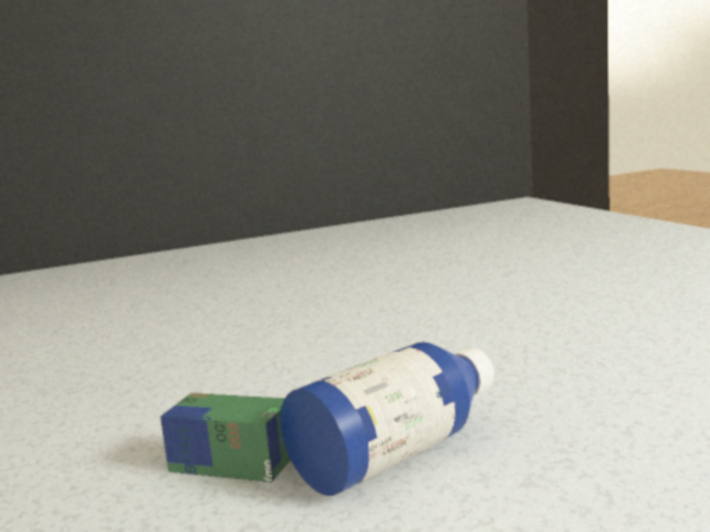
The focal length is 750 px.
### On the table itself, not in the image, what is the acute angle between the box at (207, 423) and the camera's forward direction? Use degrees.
70

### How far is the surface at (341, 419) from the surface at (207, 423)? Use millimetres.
95

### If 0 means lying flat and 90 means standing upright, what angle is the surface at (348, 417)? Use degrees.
52

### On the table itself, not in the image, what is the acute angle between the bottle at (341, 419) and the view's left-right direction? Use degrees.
40

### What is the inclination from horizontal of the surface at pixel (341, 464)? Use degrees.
90

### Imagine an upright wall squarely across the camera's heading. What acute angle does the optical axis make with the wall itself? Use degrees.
77

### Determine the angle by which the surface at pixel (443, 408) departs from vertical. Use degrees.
7

